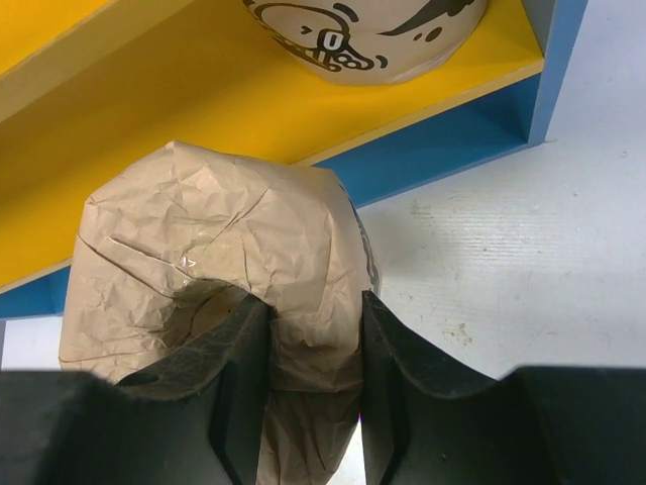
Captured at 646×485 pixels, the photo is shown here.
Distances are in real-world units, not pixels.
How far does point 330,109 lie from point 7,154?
0.828 feet

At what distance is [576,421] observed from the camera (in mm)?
31

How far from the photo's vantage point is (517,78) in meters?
0.197

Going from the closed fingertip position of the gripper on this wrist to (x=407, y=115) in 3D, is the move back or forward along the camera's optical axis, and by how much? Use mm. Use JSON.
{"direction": "forward", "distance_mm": 57}

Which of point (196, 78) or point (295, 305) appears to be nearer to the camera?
point (295, 305)

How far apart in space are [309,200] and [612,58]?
293 mm

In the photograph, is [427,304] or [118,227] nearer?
[118,227]

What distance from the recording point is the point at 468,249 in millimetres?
325

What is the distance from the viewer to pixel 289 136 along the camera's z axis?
22.9cm

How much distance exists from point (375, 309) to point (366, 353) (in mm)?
28

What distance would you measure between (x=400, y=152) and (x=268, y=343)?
0.251 metres

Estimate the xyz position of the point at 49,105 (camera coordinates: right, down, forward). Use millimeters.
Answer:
(-189, -95, 299)

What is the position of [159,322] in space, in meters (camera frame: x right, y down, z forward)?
(-0.048, 0.023, 0.127)

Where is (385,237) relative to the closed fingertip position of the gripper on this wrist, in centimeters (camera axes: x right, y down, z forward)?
(5.3, -2.2, 20.0)

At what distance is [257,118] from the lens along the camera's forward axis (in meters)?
0.236

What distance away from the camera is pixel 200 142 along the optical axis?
0.820 feet

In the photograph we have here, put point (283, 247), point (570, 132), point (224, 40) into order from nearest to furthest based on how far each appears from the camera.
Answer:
point (283, 247), point (224, 40), point (570, 132)

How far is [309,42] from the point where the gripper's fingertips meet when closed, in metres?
0.100

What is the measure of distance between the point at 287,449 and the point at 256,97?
0.594 feet

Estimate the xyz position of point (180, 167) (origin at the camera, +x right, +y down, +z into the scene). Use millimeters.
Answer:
(-40, -21, 122)

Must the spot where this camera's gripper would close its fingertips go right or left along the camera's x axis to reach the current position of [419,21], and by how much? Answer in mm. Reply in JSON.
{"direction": "right", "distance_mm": 40}

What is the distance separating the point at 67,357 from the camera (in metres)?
0.132

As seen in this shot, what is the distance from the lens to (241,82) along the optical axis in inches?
9.48

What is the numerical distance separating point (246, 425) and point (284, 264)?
0.043 meters

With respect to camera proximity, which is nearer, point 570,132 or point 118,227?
point 118,227

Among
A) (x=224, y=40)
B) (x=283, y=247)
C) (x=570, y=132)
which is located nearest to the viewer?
(x=283, y=247)

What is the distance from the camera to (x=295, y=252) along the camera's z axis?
0.118 metres
